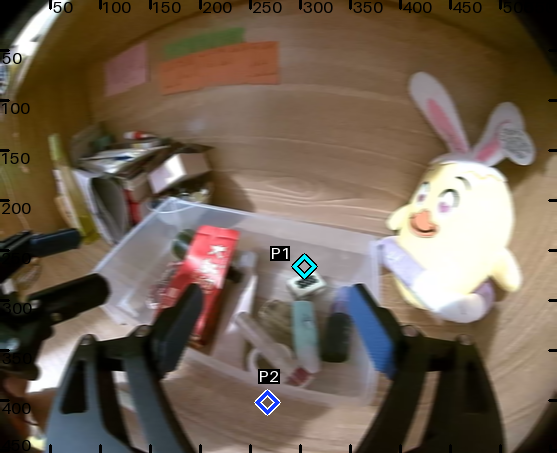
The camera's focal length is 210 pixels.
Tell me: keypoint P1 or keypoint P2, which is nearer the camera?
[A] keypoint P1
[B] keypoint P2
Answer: [B]
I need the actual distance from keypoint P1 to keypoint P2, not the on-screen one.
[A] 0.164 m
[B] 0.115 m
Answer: [A]
